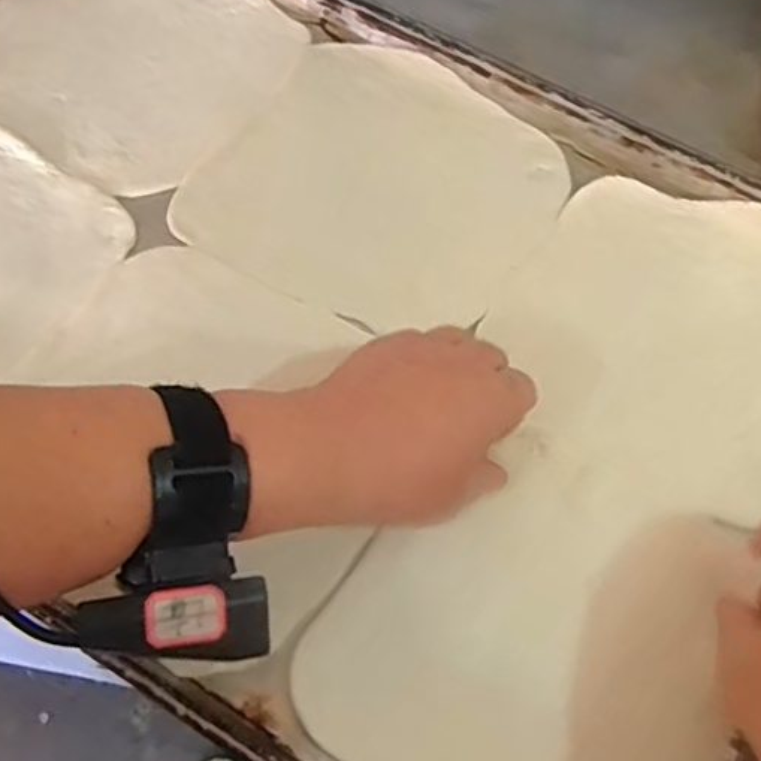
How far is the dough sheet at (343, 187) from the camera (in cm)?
49.1
